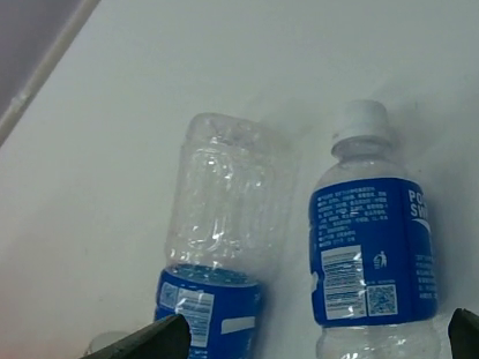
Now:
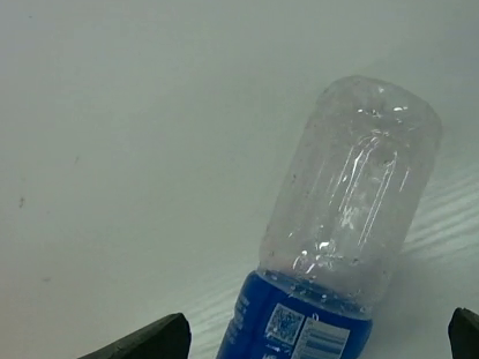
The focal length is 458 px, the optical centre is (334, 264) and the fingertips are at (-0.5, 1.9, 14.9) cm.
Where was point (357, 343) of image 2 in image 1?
[233, 305]
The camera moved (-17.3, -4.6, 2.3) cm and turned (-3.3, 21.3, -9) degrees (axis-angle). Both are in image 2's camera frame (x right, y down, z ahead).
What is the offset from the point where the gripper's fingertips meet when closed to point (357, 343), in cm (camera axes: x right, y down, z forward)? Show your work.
Match in image 1: (233, 305)
Lens distortion: small
With the camera's turn undone = (233, 305) rotated by (3.3, -21.3, 9) degrees = (25, 249)
Parallax in x = 25 - 357 = -332 px
Pixels from centre = 25 - 334 = -309 px
Depth = (focal length * move right - pixels from centre * move ahead) / parallax = (458 * (-17.3) - (-309) * 2.3) / (-332) = (-7923.4 - (-710.7)) / (-332) = -7212.7 / (-332) = 21.7 cm
Right of the camera = (x - centre x) * depth / focal length = (357 - 334) * 21.7 / 458 = 1.1 cm
Down from the camera = (y - centre y) * depth / focal length = (343 - 264) * 21.7 / 458 = 3.7 cm
From the fingertips = (right, down, depth) - fingertips = (1.1, 3.7, 21.7) - (-0.5, 1.9, 14.9) = (1.6, 1.8, 6.8) cm
Would the fingertips close on that exact spot? no
